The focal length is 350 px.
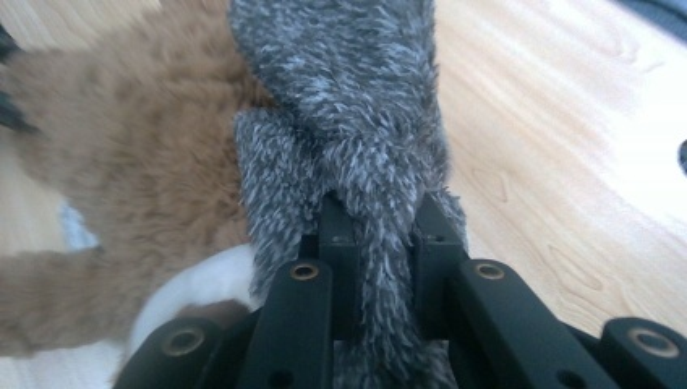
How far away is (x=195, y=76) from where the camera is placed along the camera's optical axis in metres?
0.258

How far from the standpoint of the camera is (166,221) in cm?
22.0

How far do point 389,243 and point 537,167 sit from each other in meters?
0.203

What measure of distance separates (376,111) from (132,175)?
0.202 meters

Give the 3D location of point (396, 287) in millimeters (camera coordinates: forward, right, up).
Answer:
(81, 12, -22)

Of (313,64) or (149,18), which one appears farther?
(149,18)

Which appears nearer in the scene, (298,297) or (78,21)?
(298,297)

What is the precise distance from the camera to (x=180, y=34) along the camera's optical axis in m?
0.279

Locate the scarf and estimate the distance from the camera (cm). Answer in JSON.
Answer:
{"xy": [357, 128], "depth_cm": 9.6}

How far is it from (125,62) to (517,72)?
306mm

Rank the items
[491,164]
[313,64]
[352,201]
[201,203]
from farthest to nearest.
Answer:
[491,164] → [201,203] → [313,64] → [352,201]

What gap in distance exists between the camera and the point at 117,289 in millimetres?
207

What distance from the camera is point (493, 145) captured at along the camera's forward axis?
0.249 m

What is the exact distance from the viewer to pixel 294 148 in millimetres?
119

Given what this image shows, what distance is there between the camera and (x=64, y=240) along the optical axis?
228 millimetres

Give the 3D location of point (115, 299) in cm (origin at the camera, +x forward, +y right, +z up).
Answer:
(20.4, -13.3, -6.1)

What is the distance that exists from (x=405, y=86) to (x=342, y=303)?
63mm

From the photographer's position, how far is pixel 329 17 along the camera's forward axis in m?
0.117
